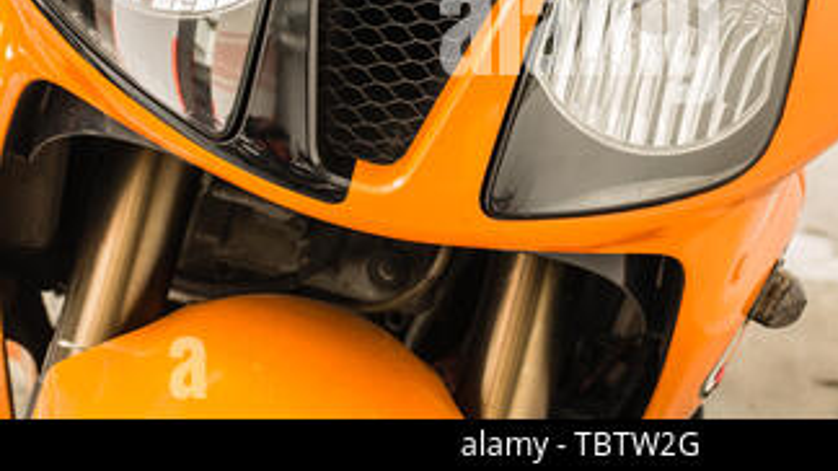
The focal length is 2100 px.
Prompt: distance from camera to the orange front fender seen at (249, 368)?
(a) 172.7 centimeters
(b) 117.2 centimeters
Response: (b)

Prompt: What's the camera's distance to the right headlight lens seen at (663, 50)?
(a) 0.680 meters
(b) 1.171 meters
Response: (b)

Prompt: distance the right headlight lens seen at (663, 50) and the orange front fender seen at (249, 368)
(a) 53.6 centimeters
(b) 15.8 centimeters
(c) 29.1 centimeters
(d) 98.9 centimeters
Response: (c)

